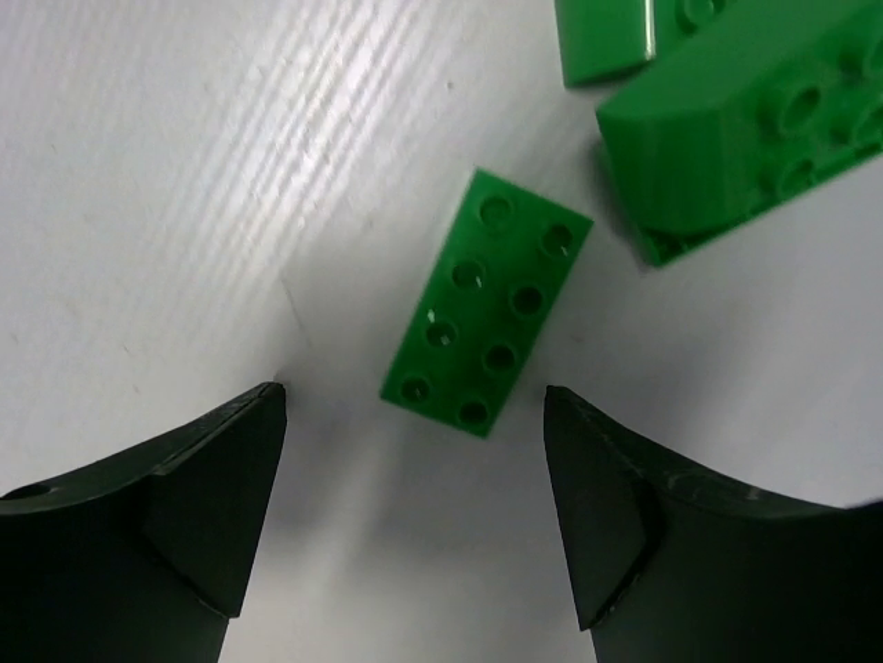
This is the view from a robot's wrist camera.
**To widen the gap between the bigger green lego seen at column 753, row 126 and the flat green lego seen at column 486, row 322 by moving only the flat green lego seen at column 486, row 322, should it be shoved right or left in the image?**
Left.

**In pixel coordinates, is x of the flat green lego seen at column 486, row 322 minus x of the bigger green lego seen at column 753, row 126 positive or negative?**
Negative.

